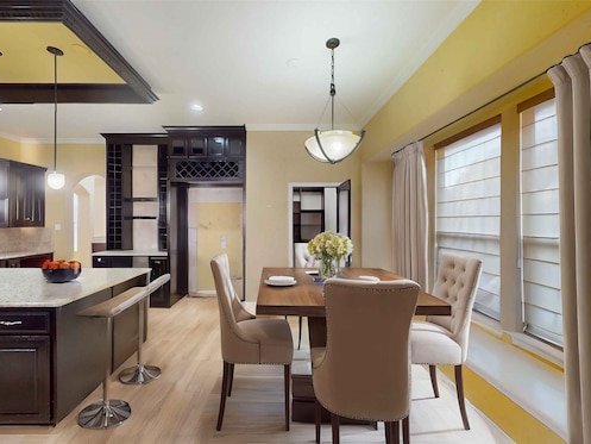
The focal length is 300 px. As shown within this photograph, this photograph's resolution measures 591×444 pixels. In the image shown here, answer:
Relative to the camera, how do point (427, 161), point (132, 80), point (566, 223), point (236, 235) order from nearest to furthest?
point (566, 223) → point (132, 80) → point (427, 161) → point (236, 235)

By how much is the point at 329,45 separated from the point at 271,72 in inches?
27.0

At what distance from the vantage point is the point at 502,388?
2.07 meters

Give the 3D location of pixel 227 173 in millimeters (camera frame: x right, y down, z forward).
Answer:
(-1109, -782, 4738)

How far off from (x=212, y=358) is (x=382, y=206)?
308 centimetres

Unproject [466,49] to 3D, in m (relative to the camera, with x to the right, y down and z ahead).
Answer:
(1.12, -1.14, 2.06)

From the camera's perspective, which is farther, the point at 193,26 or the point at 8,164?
the point at 8,164

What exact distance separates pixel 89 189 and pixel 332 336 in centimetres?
759

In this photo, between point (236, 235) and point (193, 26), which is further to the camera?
point (236, 235)

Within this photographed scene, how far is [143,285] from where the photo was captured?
316 cm

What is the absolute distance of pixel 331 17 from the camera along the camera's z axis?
2155mm

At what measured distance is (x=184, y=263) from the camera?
17.2 ft

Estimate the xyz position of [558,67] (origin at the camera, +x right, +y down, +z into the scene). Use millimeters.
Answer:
(1231, -730, 1505)

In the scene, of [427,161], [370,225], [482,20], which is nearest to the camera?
[482,20]

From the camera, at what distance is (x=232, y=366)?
2196mm

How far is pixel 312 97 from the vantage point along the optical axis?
3.57 m

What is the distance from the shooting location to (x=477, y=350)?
2.63 metres

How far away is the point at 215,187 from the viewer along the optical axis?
534cm

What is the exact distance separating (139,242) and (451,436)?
4.92 meters

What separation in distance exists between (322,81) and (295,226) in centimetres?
274

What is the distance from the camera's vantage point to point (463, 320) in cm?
215

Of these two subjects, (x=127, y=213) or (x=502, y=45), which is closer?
(x=502, y=45)

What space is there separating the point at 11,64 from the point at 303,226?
425cm
